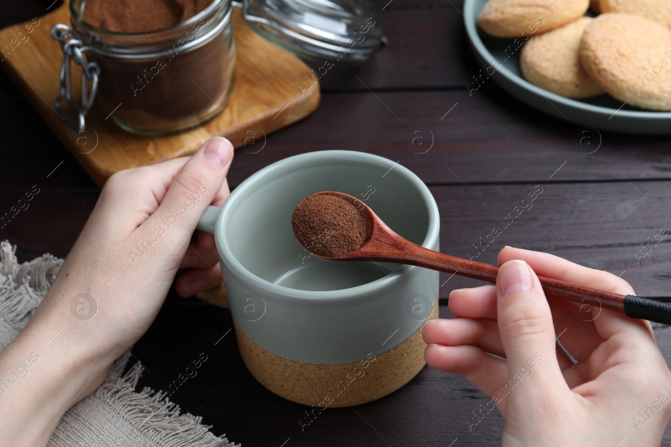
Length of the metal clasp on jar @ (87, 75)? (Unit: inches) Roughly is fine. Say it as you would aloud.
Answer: two inches
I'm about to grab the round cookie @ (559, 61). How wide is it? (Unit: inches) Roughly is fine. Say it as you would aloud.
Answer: two inches
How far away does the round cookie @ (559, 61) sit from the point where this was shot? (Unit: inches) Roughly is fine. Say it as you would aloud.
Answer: nineteen inches
